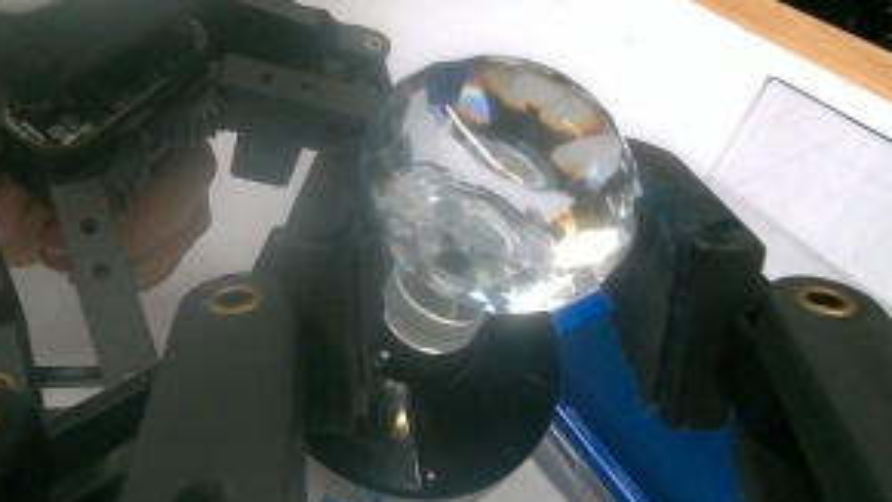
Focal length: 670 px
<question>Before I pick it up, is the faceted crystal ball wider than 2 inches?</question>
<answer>nope</answer>
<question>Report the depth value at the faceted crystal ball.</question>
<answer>3.1 inches</answer>
